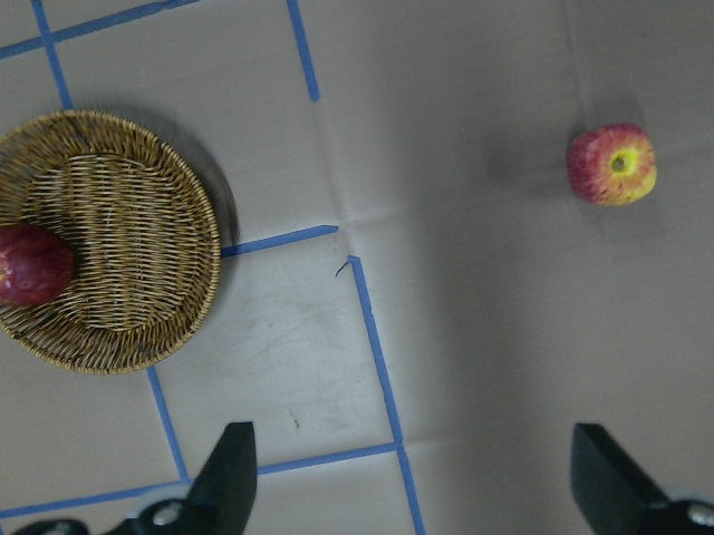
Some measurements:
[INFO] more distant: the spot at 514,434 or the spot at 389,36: spot at 514,434
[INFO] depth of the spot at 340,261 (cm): 51.5
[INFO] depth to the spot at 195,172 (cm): 50.5
